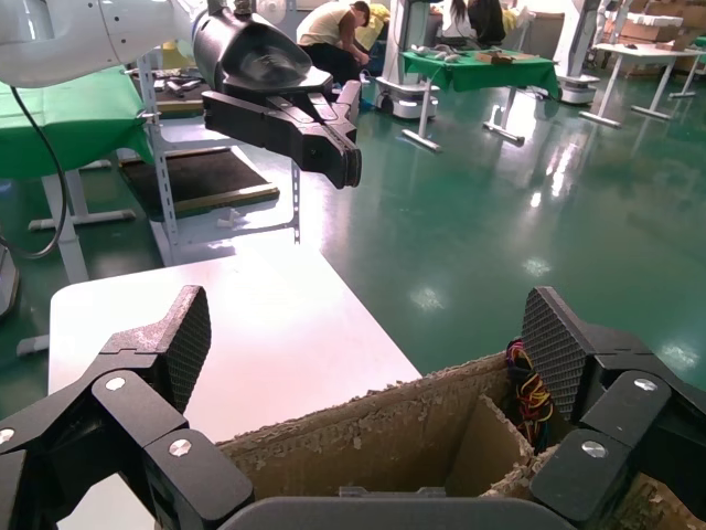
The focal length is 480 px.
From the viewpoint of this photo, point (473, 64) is 370.1 cm away.
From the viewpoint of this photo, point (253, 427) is 73.3 cm away.
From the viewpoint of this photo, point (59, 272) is 207.1 cm away.
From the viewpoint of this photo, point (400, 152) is 399.0 cm away.
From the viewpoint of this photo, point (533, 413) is 47.6 cm away.
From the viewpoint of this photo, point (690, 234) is 295.2 cm away.
